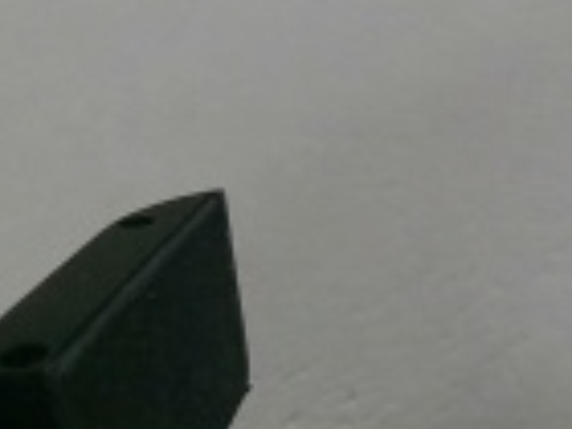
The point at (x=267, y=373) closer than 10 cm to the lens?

no

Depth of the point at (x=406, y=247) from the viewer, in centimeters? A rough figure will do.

approx. 15 cm

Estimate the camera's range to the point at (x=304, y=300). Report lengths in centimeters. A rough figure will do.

approx. 15 cm

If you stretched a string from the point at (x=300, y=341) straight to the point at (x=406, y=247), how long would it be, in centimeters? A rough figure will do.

approx. 2 cm

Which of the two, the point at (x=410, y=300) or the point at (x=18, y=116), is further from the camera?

the point at (x=18, y=116)

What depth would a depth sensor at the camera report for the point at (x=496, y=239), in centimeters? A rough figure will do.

approx. 14 cm

